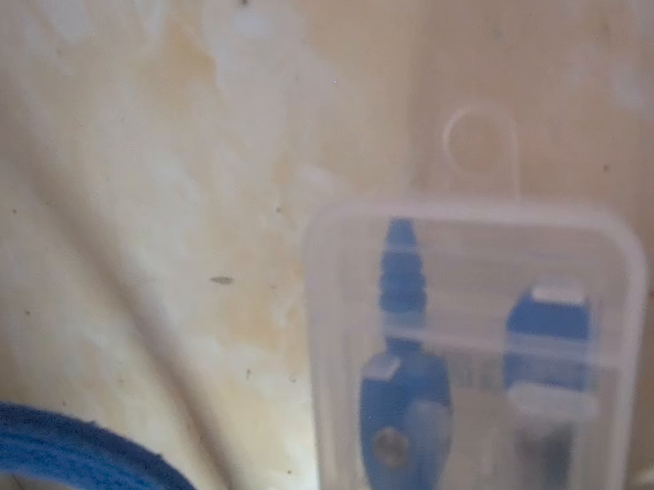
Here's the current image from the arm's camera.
In this picture, how far from the camera is the spot at pixel 379,17?
7.6 cm
What's the camera's distance to the spot at pixel 571,201?
6.5 cm
What's the camera depth reading for the spot at pixel 63,229?
14.0 cm
Out of the spot at pixel 108,62 and the spot at pixel 251,38, which one is the farther away?
the spot at pixel 108,62
The spot at pixel 54,25 vs the spot at pixel 265,95: is the first one farther from the camera? (Y/N)
Y
